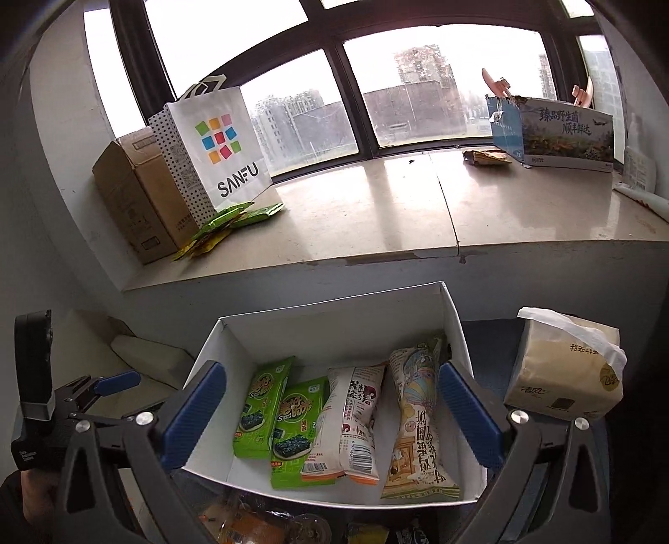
Estimate the camera's range to the white open box near <209, 347>.

0.296 m

how far the white open box near <209, 347> from the cream illustrated bag near <418, 419>

0.256 m

Give me the depth of the cardboard box near <138, 197>.

0.526 m

What's the camera depth reading for the SANFU paper bag near <222, 155>?

0.641 m

Determine the distance from the cardboard box near <138, 197> to the white snack bag near <356, 419>.

0.729 m

Quick one: depth of point <333, 203>?

0.491 m

